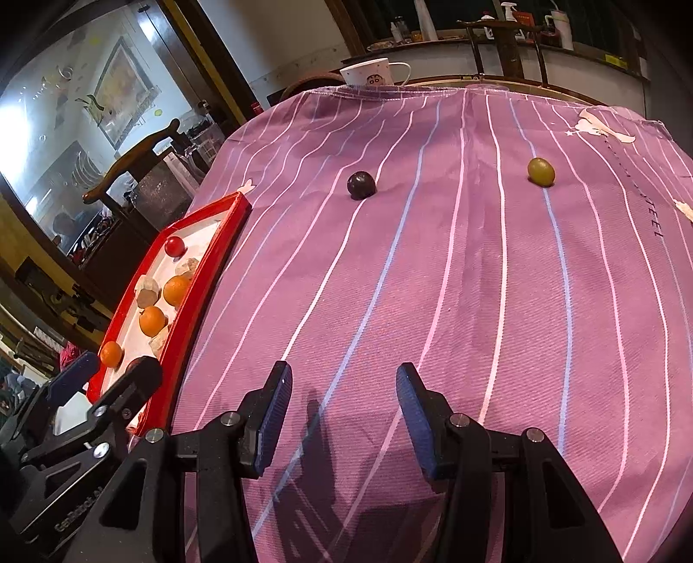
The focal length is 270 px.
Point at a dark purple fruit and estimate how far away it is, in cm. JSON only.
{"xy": [361, 184], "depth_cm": 23.4}
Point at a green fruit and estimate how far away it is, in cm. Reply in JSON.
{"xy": [541, 171], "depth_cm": 16.5}
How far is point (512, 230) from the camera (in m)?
0.16
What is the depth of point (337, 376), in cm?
15.0
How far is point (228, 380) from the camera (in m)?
0.18
